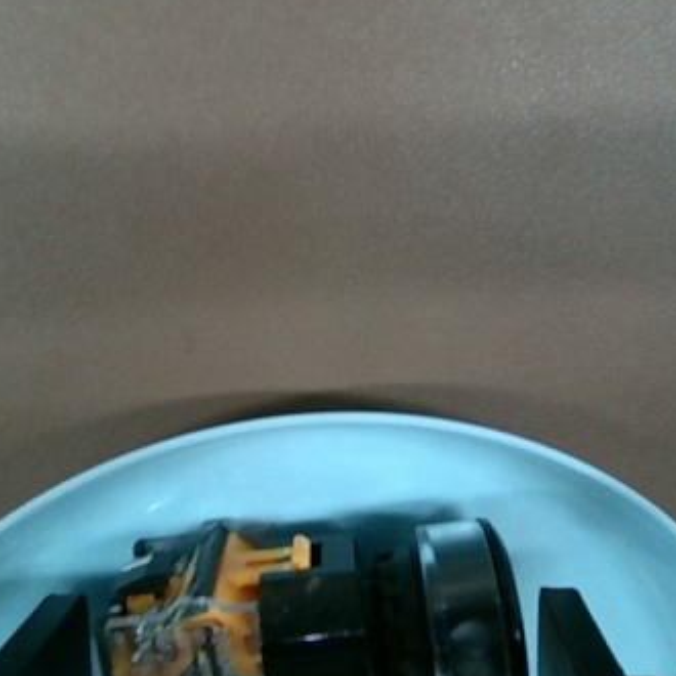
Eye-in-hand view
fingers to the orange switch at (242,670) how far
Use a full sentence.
The straight-line distance between the gripper tips and the orange switch at (242,670) is 0.040 metres.
